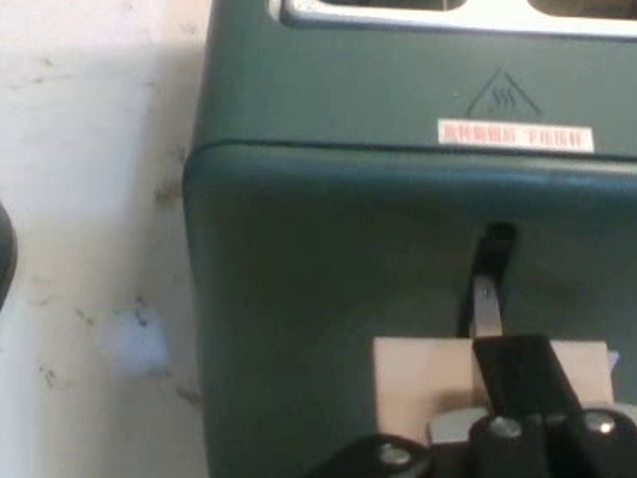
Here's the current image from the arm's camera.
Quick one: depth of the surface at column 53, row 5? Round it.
18in
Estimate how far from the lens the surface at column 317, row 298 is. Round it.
9in
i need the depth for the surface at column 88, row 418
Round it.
13in
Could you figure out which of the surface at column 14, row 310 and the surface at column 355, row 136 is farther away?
The surface at column 14, row 310
